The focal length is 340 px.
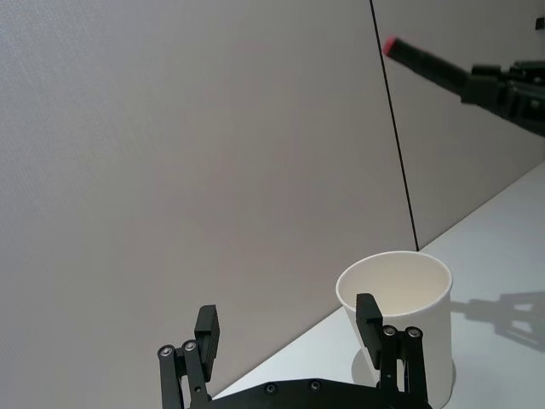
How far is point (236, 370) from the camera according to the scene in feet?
1.205

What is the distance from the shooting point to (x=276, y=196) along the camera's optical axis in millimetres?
376

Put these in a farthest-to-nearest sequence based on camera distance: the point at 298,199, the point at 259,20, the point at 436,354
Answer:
the point at 298,199 → the point at 259,20 → the point at 436,354

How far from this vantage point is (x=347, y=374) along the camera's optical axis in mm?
332

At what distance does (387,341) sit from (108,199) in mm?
248

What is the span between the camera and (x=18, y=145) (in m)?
0.253

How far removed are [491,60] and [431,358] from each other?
20.53 inches

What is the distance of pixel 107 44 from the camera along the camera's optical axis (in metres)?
0.277

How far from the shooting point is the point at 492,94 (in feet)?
0.678

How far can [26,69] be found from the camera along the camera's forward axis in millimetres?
251

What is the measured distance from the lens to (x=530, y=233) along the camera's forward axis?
477mm

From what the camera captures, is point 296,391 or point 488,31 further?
point 488,31

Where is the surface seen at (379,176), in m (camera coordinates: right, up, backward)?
(0.143, 0.031, -0.455)

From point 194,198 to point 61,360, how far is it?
0.585 feet

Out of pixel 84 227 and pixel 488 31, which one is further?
pixel 488 31

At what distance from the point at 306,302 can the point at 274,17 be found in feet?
1.067

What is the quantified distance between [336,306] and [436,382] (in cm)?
18.0

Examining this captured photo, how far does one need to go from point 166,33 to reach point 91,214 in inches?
6.80

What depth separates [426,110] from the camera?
489 millimetres

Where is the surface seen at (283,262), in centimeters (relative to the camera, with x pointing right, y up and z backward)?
(1.0, -7.2, -38.9)

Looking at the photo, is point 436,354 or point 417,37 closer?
point 436,354

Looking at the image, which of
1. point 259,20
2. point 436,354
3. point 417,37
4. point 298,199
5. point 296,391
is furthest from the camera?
point 417,37

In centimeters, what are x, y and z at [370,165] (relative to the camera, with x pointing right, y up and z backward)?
(12.7, 4.5, -44.4)
